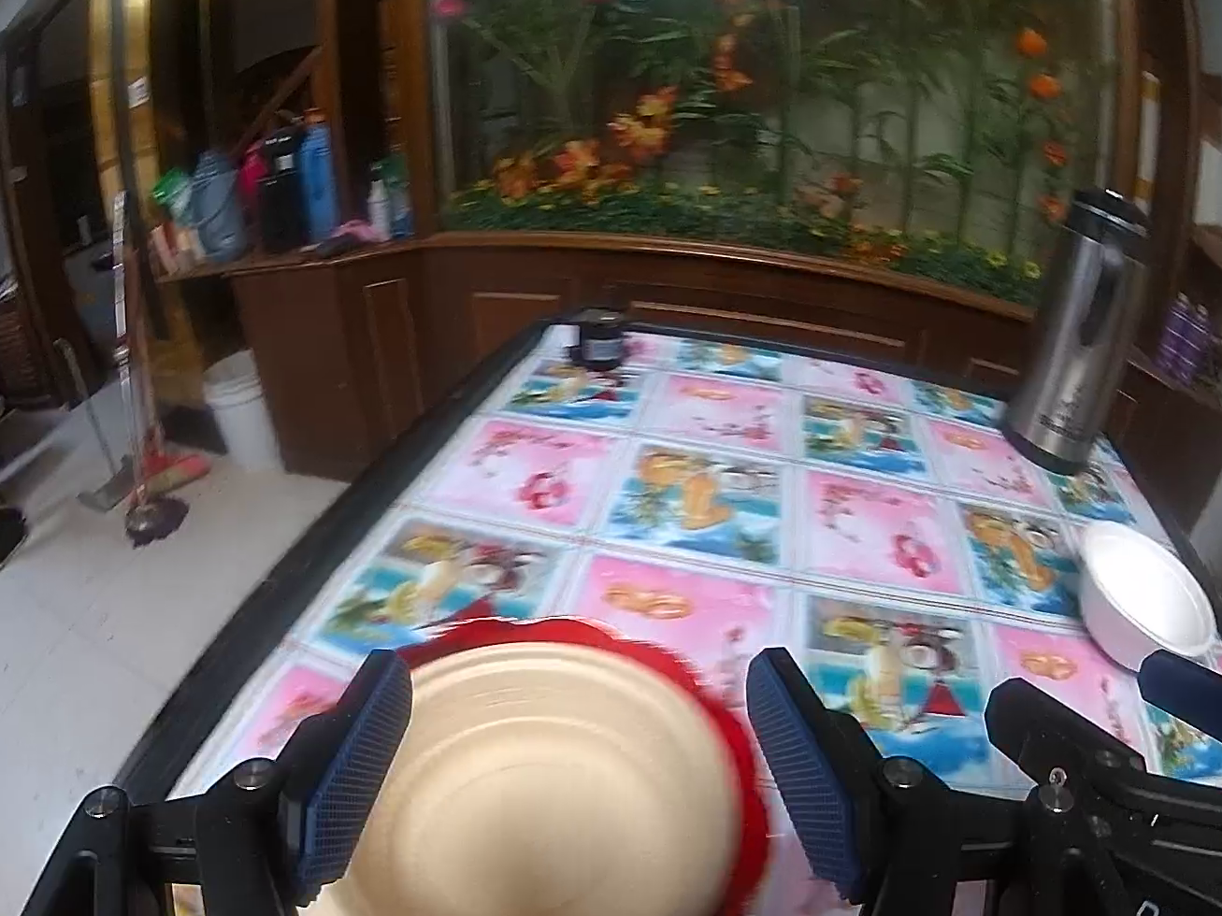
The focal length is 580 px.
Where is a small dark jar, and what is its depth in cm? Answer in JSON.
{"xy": [601, 338], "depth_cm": 60.3}
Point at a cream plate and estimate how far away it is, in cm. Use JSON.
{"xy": [531, 835], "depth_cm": 20.1}
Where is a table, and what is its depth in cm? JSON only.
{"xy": [700, 471], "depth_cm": 46.7}
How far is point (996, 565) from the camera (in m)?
0.367
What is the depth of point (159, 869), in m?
0.058
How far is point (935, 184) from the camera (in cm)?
102.4
